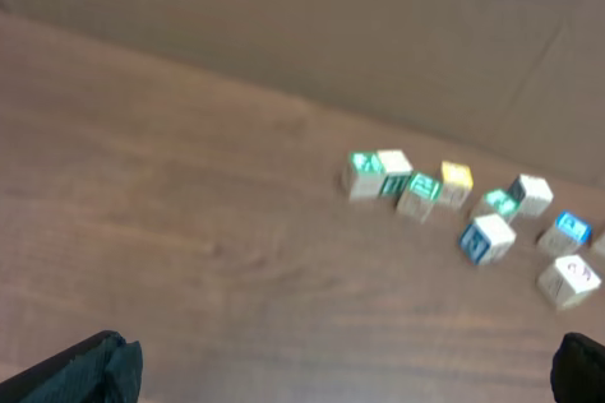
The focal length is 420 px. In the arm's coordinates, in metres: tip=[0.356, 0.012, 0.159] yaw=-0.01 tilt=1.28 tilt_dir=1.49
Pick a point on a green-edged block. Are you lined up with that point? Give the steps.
Green-edged block: at (423, 184)
Spot straight below the gripper: below the picture
Error right in the picture: about 0.119 m
Error up in the picture: about 0.255 m
Picture right, in the arm's axes = (cos(yaw), sin(yaw)) = (cos(-0.01), sin(-0.01)) = (1.000, -0.010)
Picture up, in the arm's axes = (-sin(yaw), cos(yaw)) = (0.010, 1.000)
Move = error right * picture right + error up * picture up = 0.119 * (1.000, -0.010) + 0.255 * (0.010, 1.000) = (0.122, 0.254) m
Goal = tip + move = (0.356, 0.012) + (0.122, 0.254) = (0.478, 0.266) m
Length of the move = sqrt(0.122^2 + 0.254^2) = 0.282 m
Lined up (within 0.02 m)? 0.282 >= 0.02, so no
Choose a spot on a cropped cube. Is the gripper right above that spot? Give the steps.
Cropped cube: at (488, 239)
Spot straight below the gripper: below the picture
Error right in the picture: about 0.171 m
Error up in the picture: about 0.198 m
Picture right, in the arm's axes = (cos(yaw), sin(yaw)) = (cos(-0.01), sin(-0.01)) = (1.000, -0.010)
Picture up, in the arm's axes = (-sin(yaw), cos(yaw)) = (0.010, 1.000)
Move = error right * picture right + error up * picture up = 0.171 * (1.000, -0.010) + 0.198 * (0.010, 1.000) = (0.173, 0.196) m
Goal = tip + move = (0.356, 0.012) + (0.173, 0.196) = (0.529, 0.208) m
Length of the move = sqrt(0.173^2 + 0.196^2) = 0.261 m
Lined up (within 0.02 m)? 0.261 >= 0.02, so no
